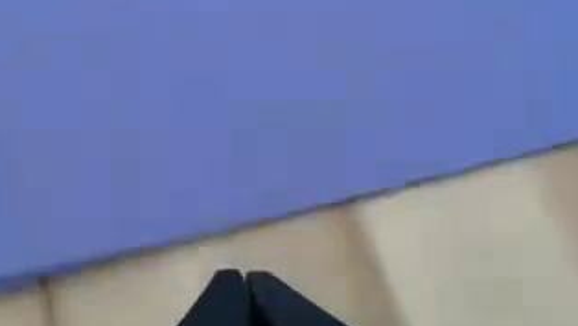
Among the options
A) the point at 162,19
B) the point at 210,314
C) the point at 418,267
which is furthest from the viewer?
the point at 162,19

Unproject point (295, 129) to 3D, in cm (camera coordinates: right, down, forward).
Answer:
(0.1, -0.9, 17.5)

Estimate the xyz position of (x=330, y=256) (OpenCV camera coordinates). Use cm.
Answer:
(1.0, 2.5, 16.2)

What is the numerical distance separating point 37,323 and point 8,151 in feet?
0.17

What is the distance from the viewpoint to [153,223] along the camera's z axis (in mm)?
163

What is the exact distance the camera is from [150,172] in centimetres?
16.9

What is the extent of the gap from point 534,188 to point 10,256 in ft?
0.47

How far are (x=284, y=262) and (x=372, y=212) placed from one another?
2.8 centimetres

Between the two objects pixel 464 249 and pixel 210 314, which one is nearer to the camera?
pixel 210 314

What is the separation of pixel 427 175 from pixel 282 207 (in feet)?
0.13

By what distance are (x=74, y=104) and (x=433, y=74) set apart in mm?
107

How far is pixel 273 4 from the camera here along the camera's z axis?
0.19 metres

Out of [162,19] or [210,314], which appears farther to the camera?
[162,19]

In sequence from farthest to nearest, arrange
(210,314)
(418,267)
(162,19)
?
(162,19)
(418,267)
(210,314)

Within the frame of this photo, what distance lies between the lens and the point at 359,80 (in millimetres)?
182

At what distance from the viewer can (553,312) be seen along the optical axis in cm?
15.7

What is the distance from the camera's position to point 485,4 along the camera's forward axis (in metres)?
0.19

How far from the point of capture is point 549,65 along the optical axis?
0.603ft

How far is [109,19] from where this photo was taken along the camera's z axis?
0.19 metres

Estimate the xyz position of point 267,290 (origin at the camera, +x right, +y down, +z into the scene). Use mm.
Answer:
(-4, 20, 94)

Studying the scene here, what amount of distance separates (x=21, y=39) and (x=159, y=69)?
4.8 cm

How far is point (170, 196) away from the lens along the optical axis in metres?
0.17
